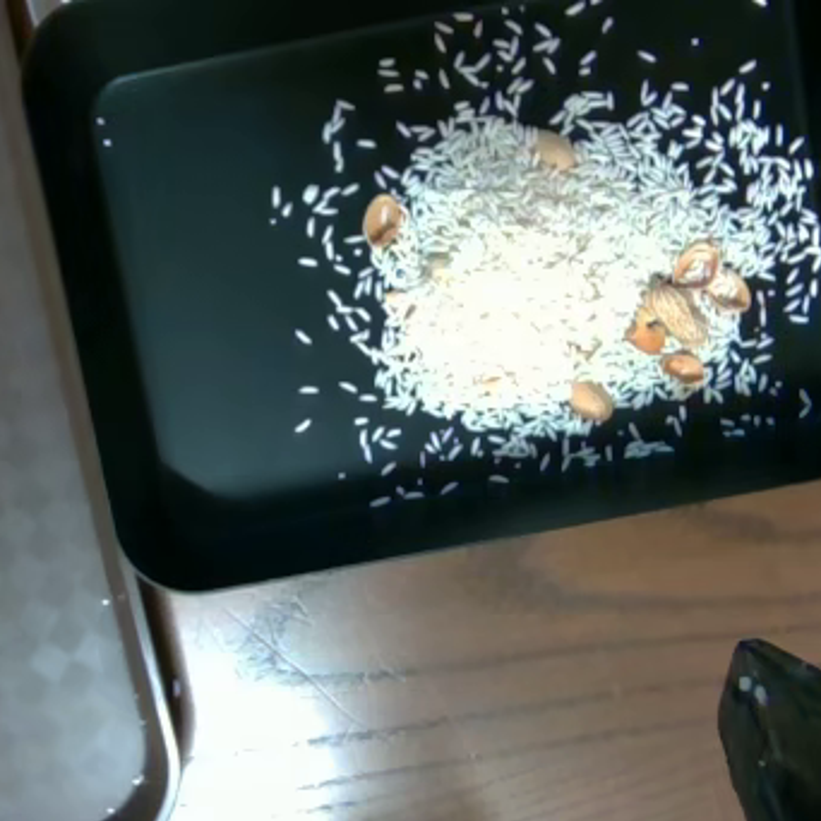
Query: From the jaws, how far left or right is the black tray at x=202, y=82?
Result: left 4.3 cm
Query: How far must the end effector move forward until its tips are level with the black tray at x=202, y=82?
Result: 22.5 cm
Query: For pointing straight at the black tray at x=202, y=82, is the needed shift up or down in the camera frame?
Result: up
